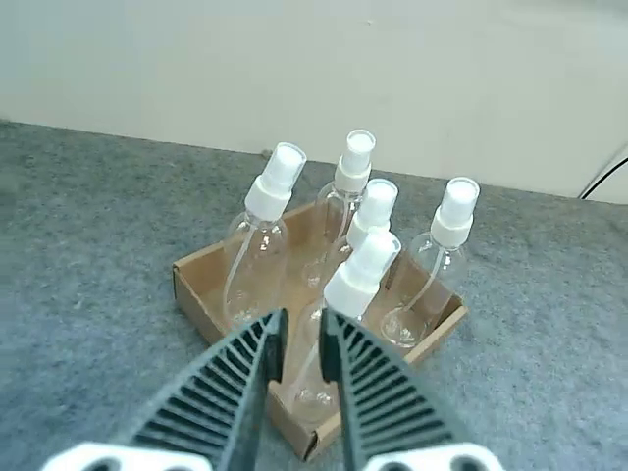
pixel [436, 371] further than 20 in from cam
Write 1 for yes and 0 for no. 0
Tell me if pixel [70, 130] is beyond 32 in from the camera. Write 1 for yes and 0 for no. 0
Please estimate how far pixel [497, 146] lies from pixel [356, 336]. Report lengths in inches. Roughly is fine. The distance is about 18 in.
